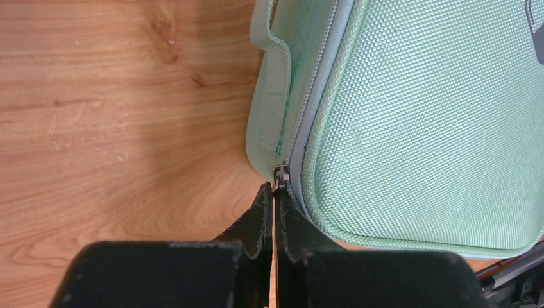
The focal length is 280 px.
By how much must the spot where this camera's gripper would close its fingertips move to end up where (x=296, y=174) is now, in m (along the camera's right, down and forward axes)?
(0.009, -0.010, -0.037)

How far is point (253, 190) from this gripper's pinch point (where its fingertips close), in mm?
58

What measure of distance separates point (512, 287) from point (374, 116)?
1.541 feet

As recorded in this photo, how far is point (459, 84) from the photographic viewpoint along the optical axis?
5.28 inches

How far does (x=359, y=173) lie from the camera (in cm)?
11.8

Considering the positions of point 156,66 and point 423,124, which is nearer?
point 423,124

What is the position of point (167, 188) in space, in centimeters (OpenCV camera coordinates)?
(-7.1, 2.0, 18.0)

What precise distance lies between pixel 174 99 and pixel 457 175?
16.7 centimetres

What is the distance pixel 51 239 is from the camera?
16.0cm

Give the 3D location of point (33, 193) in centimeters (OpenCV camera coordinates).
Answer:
(-13.5, 2.0, 15.2)

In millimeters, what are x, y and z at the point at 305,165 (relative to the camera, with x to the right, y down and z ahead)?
(11, 3, 111)

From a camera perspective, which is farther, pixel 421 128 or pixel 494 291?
pixel 494 291

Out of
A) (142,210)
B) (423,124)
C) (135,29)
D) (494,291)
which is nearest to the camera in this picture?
(423,124)

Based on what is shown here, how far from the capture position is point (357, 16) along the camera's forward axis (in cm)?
10.6

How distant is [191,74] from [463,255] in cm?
19.8

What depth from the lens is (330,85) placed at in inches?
4.22

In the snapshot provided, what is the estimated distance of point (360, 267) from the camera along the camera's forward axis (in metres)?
0.033

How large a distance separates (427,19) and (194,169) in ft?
0.502

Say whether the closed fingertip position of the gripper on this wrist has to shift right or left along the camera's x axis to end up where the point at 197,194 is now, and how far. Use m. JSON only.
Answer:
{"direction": "left", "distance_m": 0.053}

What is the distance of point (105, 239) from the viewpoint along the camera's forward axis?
171 mm

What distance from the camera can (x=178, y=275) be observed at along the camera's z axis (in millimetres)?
32

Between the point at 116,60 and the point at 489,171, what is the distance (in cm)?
22.1

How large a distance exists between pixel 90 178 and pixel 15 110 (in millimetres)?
49

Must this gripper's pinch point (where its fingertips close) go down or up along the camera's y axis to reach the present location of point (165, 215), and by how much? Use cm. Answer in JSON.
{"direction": "down", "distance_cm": 2.2}

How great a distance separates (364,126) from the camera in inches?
4.53

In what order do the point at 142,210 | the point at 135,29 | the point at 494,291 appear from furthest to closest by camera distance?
the point at 494,291 > the point at 142,210 > the point at 135,29
